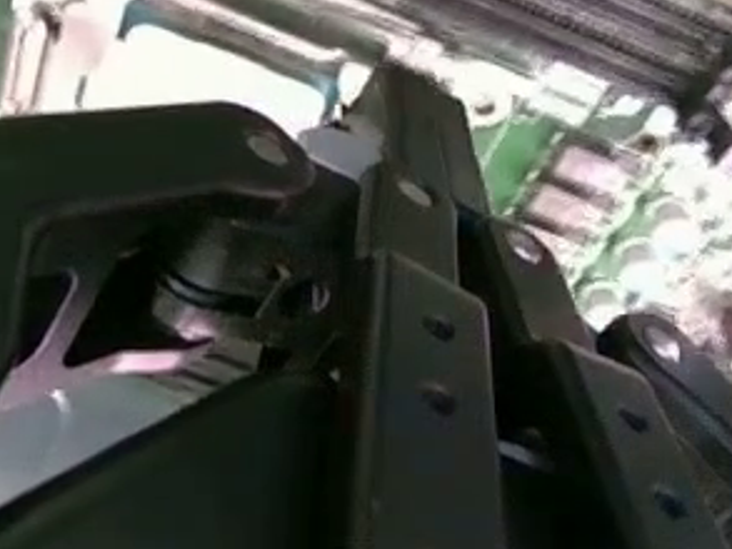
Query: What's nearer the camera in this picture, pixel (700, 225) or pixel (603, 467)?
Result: That would be pixel (603, 467).
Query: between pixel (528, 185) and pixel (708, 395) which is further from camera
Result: Pixel (528, 185) is the more distant one.
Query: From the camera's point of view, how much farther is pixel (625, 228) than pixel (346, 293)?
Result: 10.6 centimeters farther.
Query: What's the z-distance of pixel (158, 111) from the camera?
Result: 10.9 centimeters or so.
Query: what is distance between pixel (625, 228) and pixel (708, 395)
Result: Estimated: 9.3 centimeters.
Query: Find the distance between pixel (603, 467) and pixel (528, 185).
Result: About 11.8 centimeters apart.
